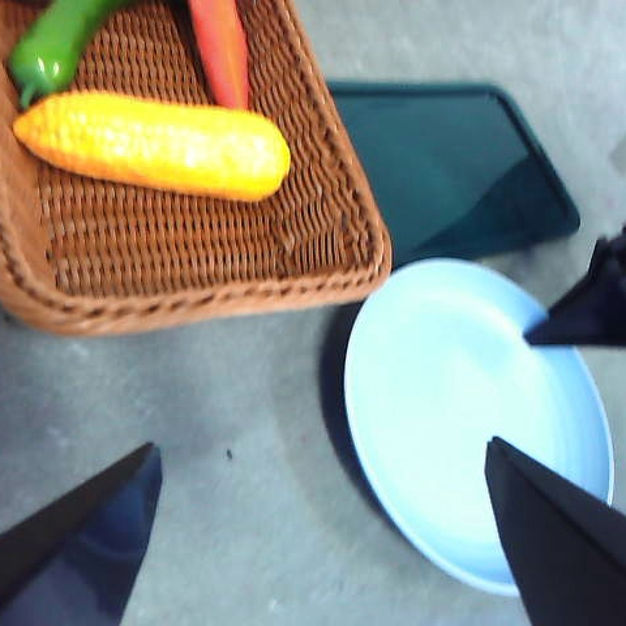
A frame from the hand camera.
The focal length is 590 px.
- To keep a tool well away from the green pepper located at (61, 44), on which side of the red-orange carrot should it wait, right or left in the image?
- right
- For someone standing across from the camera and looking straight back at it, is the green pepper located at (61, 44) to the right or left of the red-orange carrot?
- right
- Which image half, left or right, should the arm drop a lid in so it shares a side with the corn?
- left
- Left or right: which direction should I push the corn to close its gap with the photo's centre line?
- right
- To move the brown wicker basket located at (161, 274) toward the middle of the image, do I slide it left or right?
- right
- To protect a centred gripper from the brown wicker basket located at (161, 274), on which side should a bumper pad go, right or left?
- left
